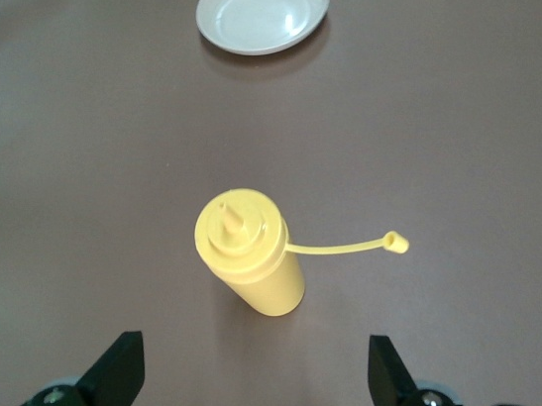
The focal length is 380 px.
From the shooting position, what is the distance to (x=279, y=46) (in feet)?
1.732

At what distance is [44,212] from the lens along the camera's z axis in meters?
0.497

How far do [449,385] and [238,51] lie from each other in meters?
0.474

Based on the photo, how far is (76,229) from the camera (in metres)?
0.476

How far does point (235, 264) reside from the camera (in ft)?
0.797

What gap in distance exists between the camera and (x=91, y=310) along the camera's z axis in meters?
0.427

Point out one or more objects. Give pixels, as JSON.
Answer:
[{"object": "strap", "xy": [347, 247]}]

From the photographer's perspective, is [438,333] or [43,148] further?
[43,148]

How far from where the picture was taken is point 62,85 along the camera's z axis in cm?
59.4

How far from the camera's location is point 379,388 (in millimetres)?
128

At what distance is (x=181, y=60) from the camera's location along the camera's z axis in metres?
0.572

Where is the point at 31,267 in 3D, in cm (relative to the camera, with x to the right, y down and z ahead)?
(-28.6, 7.8, 46.4)

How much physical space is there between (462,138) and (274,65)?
0.869ft

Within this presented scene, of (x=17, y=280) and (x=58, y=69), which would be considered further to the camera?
(x=58, y=69)

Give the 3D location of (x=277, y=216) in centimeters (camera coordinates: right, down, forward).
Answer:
(0.5, 0.9, 25.4)

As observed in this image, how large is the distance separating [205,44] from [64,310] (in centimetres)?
41.0

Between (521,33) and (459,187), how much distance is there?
0.250 meters
